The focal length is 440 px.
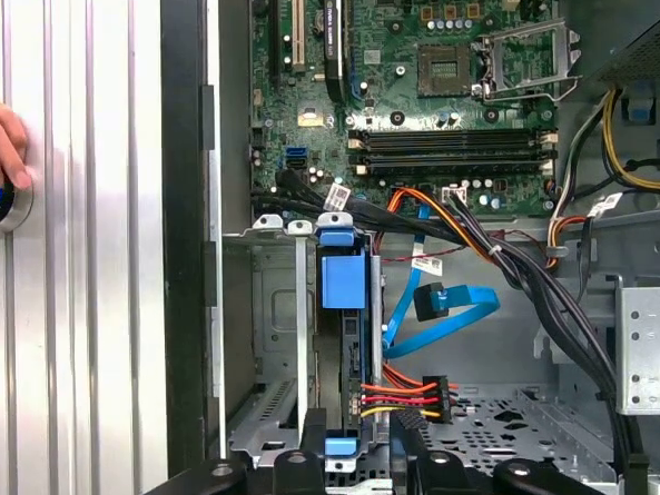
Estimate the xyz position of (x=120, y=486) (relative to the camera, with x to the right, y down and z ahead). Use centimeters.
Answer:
(-19.0, 21.7, 39.1)

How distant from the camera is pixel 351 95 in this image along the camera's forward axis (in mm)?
362

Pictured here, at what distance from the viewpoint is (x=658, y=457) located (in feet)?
0.724

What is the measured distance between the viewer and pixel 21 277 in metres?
0.400

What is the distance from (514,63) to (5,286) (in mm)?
484

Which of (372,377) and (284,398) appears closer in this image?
(372,377)

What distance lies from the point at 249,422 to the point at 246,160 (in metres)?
0.196

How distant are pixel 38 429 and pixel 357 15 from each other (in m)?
0.461

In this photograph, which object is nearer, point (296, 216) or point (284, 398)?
point (284, 398)

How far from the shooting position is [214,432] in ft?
0.699

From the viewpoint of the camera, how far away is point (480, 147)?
0.348 metres

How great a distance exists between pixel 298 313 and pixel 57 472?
1.109 feet

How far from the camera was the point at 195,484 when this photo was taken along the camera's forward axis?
10.0 centimetres

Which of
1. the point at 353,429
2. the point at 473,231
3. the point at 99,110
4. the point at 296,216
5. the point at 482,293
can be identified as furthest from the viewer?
the point at 99,110

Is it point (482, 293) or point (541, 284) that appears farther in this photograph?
point (541, 284)

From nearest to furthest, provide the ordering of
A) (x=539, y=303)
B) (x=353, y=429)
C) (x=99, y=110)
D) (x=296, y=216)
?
(x=353, y=429), (x=539, y=303), (x=296, y=216), (x=99, y=110)

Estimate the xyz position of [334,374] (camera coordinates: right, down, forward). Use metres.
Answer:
(0.002, 0.065, 0.224)

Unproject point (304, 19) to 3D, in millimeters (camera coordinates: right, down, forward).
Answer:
(-21, -186, 363)

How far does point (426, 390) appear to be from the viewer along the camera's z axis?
0.738ft

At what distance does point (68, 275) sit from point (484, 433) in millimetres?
371

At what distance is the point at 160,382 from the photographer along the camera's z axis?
39.1 cm

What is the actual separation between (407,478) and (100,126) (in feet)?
1.321

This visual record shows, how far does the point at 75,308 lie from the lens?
1.302 feet
